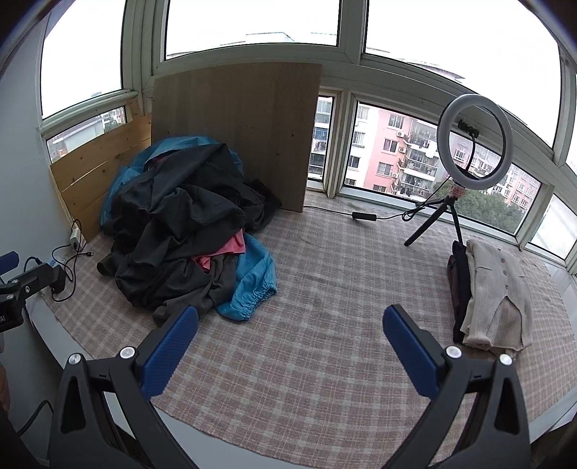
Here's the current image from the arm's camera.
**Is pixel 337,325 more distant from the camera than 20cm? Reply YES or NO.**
YES

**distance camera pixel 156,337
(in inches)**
It's about 2.9in away.

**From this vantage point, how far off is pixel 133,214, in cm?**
It's 37.0cm away.

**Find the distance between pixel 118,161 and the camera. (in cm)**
It's 49.1cm away.

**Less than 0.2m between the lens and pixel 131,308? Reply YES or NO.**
NO

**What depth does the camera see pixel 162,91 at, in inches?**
Roughly 18.0in.

